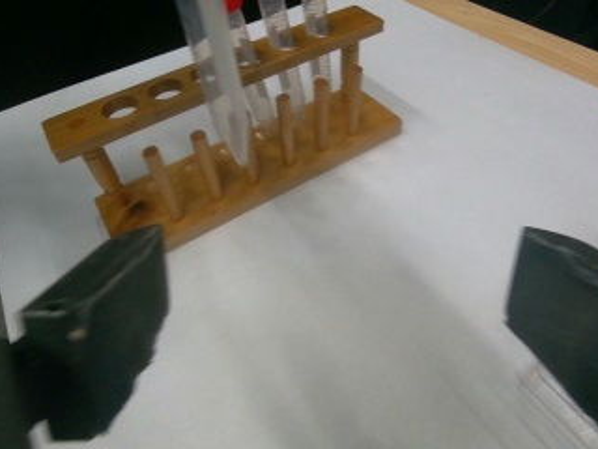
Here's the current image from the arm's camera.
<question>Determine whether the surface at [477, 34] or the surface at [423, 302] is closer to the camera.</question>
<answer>the surface at [423, 302]</answer>
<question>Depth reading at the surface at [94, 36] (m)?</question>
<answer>approx. 0.957 metres</answer>
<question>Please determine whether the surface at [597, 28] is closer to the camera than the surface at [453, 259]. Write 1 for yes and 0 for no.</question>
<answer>0</answer>
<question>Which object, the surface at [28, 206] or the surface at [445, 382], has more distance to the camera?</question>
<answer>the surface at [28, 206]</answer>
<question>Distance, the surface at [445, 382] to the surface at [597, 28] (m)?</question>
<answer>approx. 1.615 metres</answer>
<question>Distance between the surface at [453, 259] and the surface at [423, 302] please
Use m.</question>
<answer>approx. 0.039 metres</answer>
